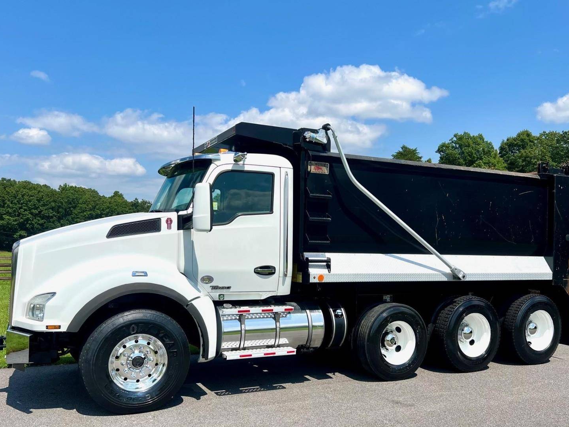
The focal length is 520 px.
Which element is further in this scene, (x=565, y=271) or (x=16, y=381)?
(x=565, y=271)

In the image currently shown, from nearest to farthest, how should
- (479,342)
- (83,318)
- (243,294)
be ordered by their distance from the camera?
(83,318) < (243,294) < (479,342)

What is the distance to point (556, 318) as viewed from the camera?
8523mm

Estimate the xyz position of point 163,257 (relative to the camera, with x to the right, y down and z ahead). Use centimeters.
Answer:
(-139, 50, 605)

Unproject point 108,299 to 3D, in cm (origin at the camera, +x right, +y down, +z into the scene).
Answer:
(-186, 91, 557)

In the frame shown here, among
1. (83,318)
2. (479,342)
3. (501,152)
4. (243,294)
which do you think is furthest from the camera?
(501,152)

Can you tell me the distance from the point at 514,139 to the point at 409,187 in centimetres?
7385

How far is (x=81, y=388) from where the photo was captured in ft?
21.2

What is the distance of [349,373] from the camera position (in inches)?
290

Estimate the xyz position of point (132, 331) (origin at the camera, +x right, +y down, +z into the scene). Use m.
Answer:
(-1.61, 1.25, 5.57)

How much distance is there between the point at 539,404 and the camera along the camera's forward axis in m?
5.91

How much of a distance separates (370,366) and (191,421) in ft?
8.46

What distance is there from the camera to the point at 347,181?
279 inches

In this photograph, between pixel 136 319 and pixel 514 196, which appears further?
pixel 514 196

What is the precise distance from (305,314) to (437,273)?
6.98 feet

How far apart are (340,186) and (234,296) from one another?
6.66 ft

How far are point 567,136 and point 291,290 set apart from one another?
237ft

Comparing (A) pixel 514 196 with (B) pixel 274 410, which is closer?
(B) pixel 274 410

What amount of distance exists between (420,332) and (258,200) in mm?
2948

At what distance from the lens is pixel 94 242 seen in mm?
5835

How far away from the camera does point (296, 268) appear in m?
6.84

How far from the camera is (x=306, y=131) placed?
270 inches

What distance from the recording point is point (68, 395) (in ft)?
20.1
